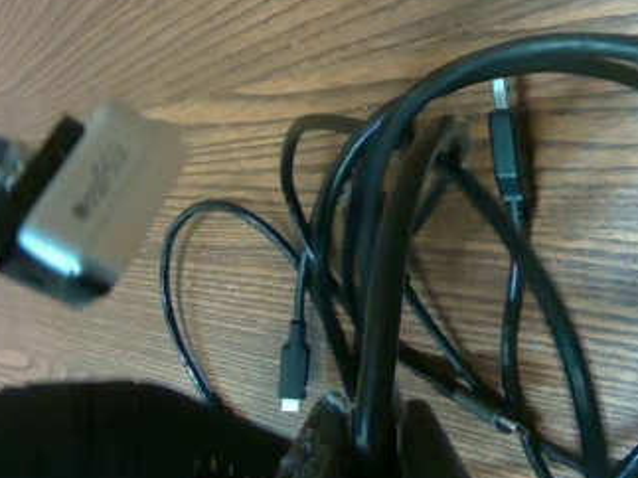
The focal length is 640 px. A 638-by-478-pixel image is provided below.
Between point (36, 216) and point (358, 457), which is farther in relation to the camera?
point (36, 216)

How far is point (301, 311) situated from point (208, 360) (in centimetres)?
8.9

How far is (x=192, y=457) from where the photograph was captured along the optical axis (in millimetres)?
149

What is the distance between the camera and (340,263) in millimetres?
249

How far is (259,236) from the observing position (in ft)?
1.008

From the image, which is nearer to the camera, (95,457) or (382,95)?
(95,457)

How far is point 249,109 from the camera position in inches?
11.67

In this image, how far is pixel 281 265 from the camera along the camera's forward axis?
29.9 cm

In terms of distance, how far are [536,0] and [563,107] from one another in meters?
0.035

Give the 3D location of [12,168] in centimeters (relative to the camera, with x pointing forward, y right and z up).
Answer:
(15.0, -6.8, 1.6)

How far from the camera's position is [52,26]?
1.384ft

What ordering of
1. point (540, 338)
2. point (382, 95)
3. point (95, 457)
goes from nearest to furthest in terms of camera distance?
1. point (95, 457)
2. point (540, 338)
3. point (382, 95)

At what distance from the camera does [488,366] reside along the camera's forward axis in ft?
0.744

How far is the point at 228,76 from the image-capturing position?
303mm

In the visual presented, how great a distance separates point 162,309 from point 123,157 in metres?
0.235

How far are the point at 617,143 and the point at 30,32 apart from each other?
0.404 meters

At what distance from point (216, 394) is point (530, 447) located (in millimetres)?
189

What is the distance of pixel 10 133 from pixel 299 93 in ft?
1.025

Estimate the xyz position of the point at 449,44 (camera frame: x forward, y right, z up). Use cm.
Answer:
(21.4, 4.5, 6.7)

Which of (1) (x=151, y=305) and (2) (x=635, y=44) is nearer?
(2) (x=635, y=44)

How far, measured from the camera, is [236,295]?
328mm

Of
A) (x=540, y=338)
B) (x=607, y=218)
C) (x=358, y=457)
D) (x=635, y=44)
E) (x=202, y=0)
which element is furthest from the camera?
(x=202, y=0)

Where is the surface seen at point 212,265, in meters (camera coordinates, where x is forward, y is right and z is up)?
(0.338, -0.053, -0.013)
